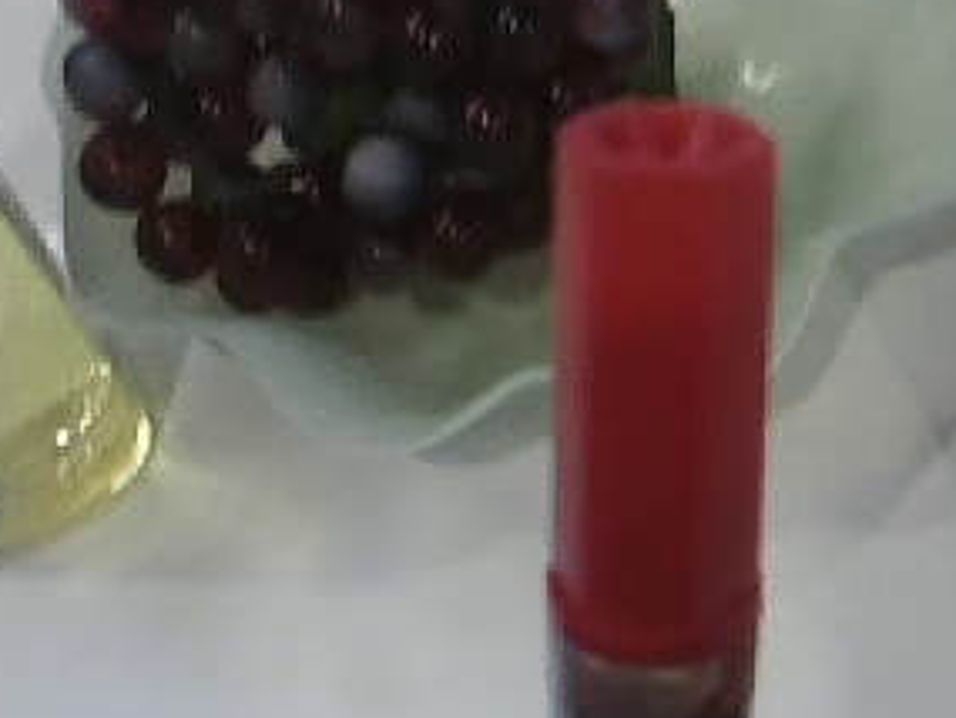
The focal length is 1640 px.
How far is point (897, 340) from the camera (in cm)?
39.4
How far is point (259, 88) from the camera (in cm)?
36.2
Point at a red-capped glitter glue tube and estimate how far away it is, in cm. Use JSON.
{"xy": [665, 182], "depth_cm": 8.9}
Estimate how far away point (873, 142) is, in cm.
40.0
